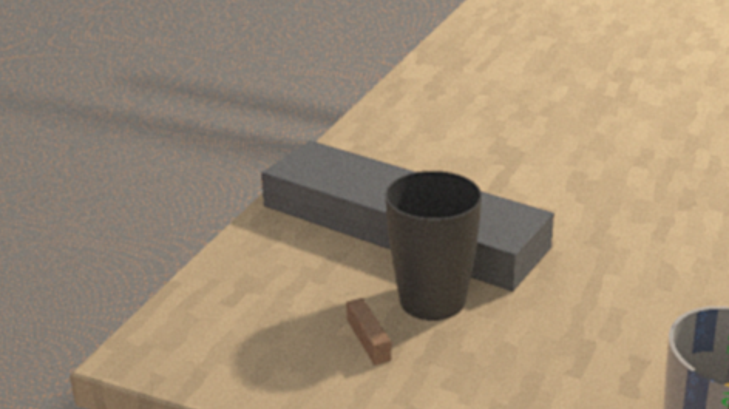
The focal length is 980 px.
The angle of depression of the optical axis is 31°.
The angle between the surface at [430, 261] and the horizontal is 85°.
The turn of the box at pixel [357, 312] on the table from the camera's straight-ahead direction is 20°.
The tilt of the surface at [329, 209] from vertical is 0°.
